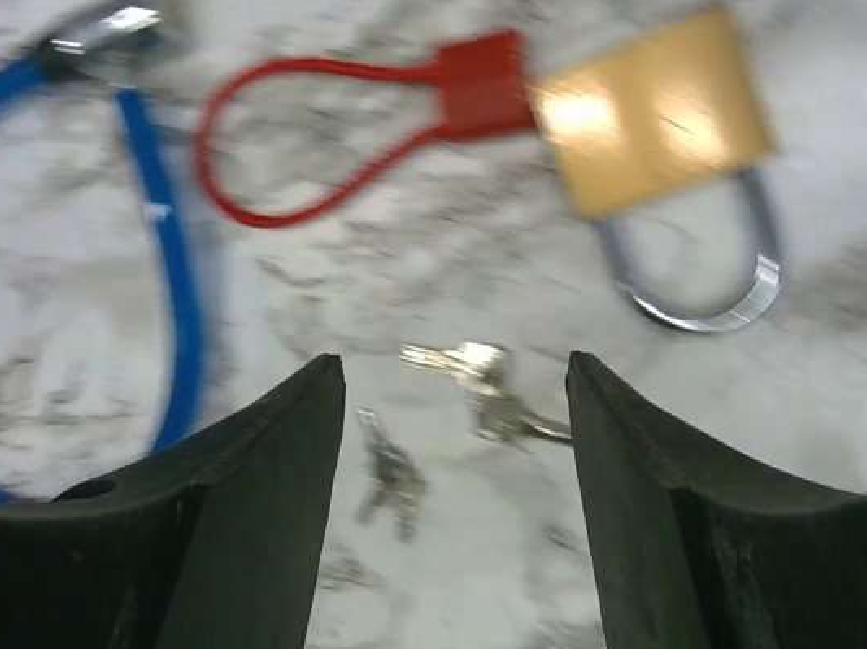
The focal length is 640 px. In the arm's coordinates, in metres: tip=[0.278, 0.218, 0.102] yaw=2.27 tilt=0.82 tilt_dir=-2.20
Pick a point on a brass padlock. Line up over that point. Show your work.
Brass padlock: pixel (651, 119)
Going straight down, the gripper lands at: (525, 319)
Gap right in the picture ≈ 0.044 m
Gap up in the picture ≈ 0.068 m
Picture right, in the arm's axes = (cos(yaw), sin(yaw)) = (cos(2.27), sin(2.27)) = (-0.644, 0.765)
Picture up, in the arm's axes = (-sin(yaw), cos(yaw)) = (-0.765, -0.644)
Move = gap right * picture right + gap up * picture up = 0.044 * (-0.644, 0.765) + 0.068 * (-0.765, -0.644) = (-0.080, -0.010) m
Goal = tip + move = (0.278, 0.218) + (-0.080, -0.010) = (0.198, 0.208) m
Distance to move = sqrt((-0.080)^2 + (-0.010)^2) = 0.081 m
Lined up before moving (within 0.02 m)? 0.081 >= 0.02, so no
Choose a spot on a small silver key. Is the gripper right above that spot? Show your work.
Small silver key: pixel (399, 485)
Going straight down, the gripper lands at: (525, 319)
Gap right in the picture ≈ -0.052 m
Gap up in the picture ≈ -0.068 m
Picture right, in the arm's axes = (cos(yaw), sin(yaw)) = (cos(2.27), sin(2.27)) = (-0.644, 0.765)
Picture up, in the arm's axes = (-sin(yaw), cos(yaw)) = (-0.765, -0.644)
Move = gap right * picture right + gap up * picture up = -0.052 * (-0.644, 0.765) + (-0.068) * (-0.765, -0.644) = (0.086, 0.004) m
Goal = tip + move = (0.278, 0.218) + (0.086, 0.004) = (0.364, 0.222) m
Distance to move = sqrt(0.086^2 + 0.004^2) = 0.086 m
Lined up (within 0.02 m)? 0.086 >= 0.02, so no
